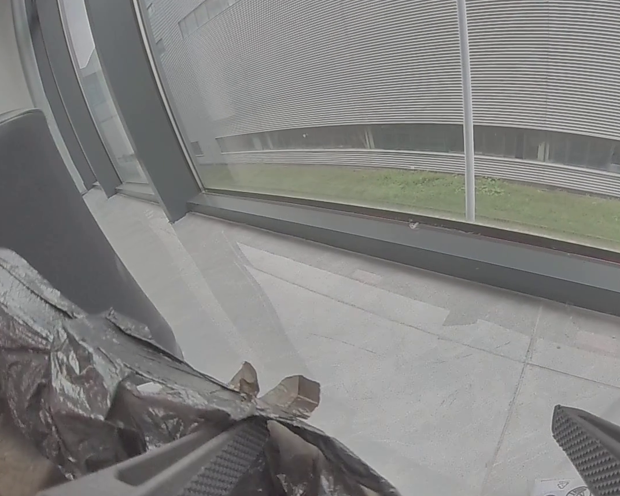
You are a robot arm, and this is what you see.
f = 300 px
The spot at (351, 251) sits 603 millimetres from the camera.
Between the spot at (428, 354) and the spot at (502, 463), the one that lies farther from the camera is the spot at (428, 354).
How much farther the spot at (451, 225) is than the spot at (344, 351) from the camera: 84 millimetres.
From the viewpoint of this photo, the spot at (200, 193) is 1101 millimetres away.
